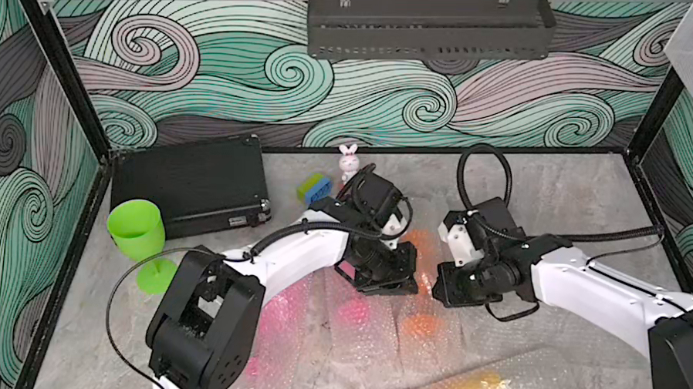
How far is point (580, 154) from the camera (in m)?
1.255
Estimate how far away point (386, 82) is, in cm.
113.9
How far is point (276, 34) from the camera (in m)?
1.074
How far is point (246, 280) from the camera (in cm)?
56.3
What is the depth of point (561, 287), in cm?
62.4
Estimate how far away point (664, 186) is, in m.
1.185
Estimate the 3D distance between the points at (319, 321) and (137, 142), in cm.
61.6
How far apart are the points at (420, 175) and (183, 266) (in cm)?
72.6
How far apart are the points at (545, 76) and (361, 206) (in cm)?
58.2
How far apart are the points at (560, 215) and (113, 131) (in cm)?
96.8
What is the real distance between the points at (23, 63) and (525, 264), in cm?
89.6
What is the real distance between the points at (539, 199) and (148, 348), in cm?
84.7
